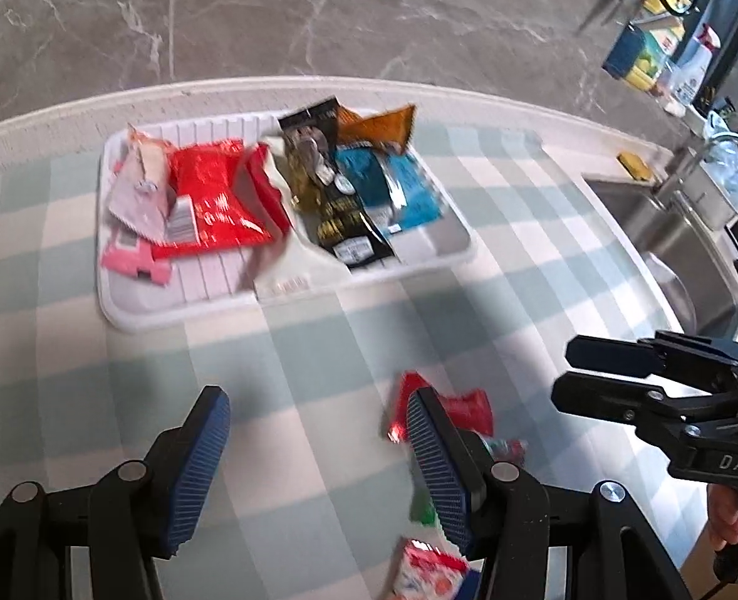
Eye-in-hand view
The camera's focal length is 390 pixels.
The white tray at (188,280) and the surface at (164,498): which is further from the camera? My answer is the white tray at (188,280).
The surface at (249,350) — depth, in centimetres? Around 22.7 cm.
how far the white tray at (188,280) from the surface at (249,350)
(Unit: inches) They're about 2.6 in apart.
